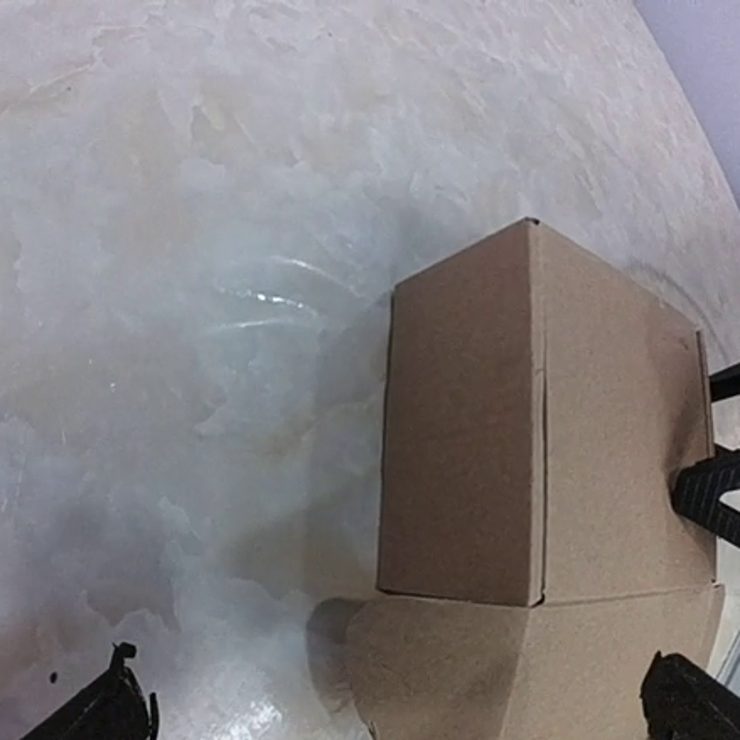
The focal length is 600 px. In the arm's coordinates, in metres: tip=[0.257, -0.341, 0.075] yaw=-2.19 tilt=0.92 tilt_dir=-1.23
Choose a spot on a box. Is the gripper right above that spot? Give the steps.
Box: pixel (541, 568)
Spot straight below the gripper: (241, 650)
Error right in the picture ≈ 0.053 m
Error up in the picture ≈ 0.021 m
Picture right, in the arm's axes = (cos(yaw), sin(yaw)) = (cos(-2.19), sin(-2.19)) = (-0.580, -0.814)
Picture up, in the arm's axes = (-sin(yaw), cos(yaw)) = (0.814, -0.580)
Move = error right × picture right + error up × picture up = 0.053 × (-0.580, -0.814) + 0.021 × (0.814, -0.580) = (-0.014, -0.055) m
New position = tip + move = (0.257, -0.341) + (-0.014, -0.055) = (0.243, -0.396) m
Distance to move = √((-0.014)² + (-0.055)²) = 0.057 m
Lined up (within 0.02 m)? 0.057 ≥ 0.02, so no
